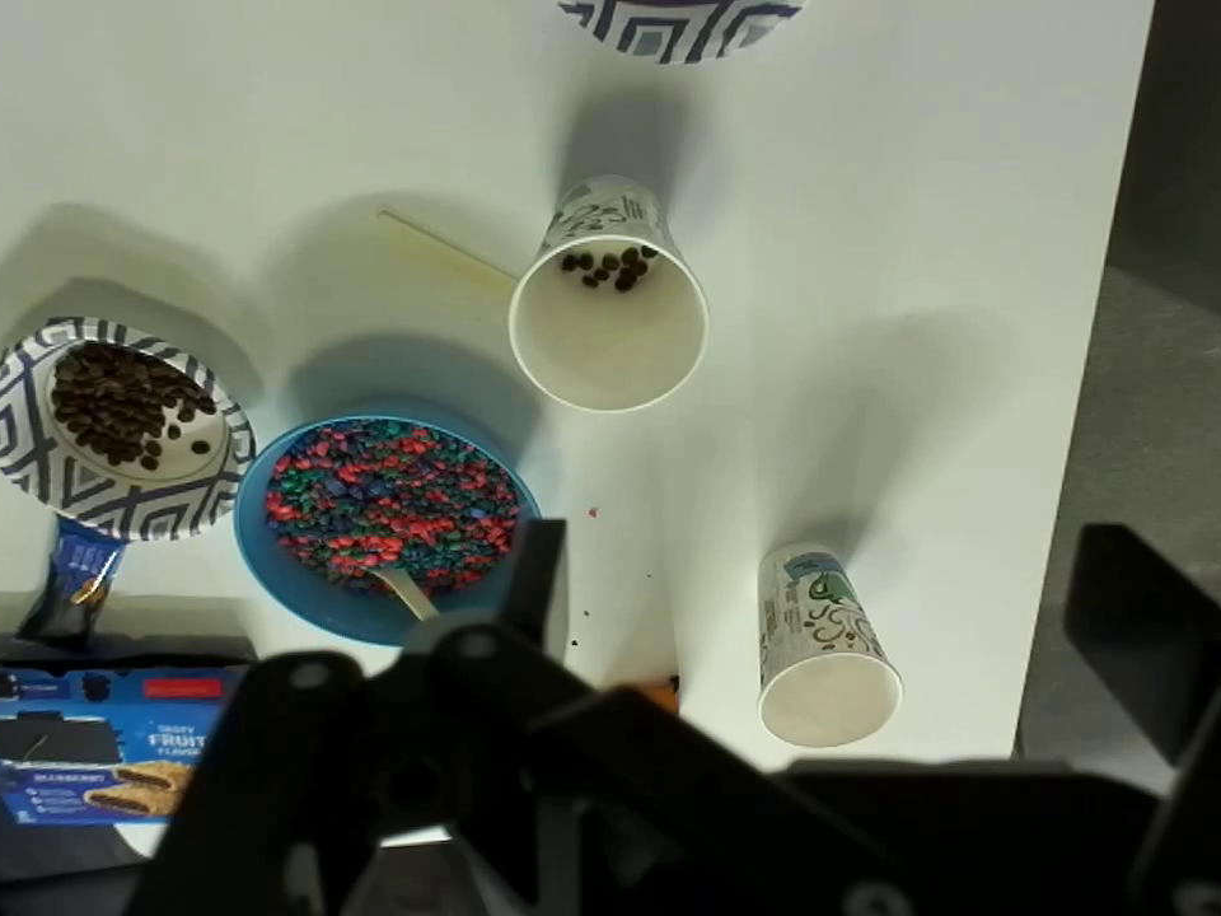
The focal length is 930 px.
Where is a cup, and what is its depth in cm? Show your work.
Position in the image: (828, 676)
Opposite edges: (831, 552), (831, 746)
Apparent size = 746 - 552 = 194 px
Physical size: about 12.4 cm
Distance from the camera = focal length * physical size / apparent size = 930 * 12.4 / 194 = 59.4 cm
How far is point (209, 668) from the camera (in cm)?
64.5
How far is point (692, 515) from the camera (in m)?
0.61
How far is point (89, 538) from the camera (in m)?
0.58
